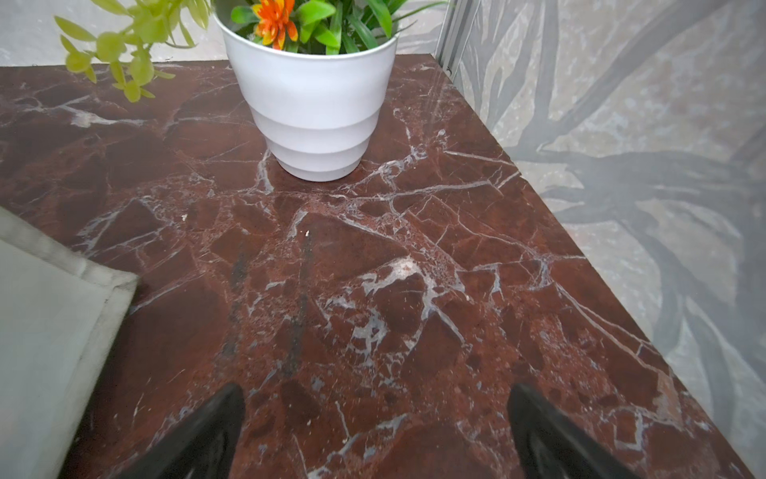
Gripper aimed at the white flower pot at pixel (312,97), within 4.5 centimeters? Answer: No.
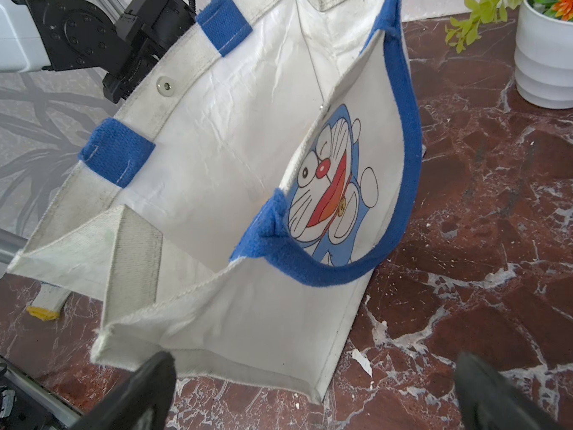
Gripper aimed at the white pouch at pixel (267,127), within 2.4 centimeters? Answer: No.
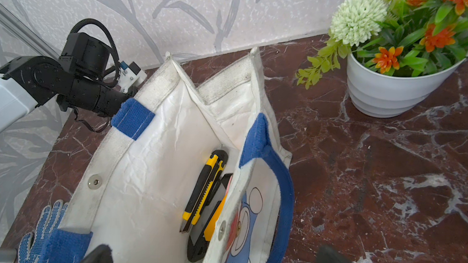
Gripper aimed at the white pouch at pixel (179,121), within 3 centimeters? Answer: No.
